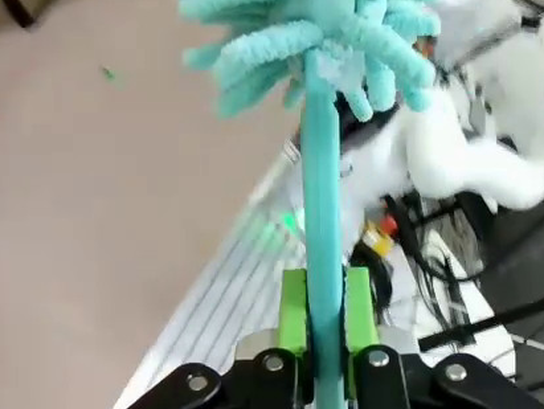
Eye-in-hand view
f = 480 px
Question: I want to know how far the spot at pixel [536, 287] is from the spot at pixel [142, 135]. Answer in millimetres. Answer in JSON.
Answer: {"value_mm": 3348}

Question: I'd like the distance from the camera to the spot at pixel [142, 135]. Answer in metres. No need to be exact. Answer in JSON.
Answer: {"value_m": 0.66}

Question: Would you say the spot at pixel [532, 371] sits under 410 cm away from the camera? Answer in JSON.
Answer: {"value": true}

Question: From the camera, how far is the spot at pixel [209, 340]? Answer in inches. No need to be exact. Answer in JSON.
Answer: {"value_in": 31}

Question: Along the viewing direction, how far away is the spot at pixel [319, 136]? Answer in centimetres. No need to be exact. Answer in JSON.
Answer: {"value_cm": 12}

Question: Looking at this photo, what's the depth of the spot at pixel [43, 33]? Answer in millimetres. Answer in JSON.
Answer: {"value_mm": 583}

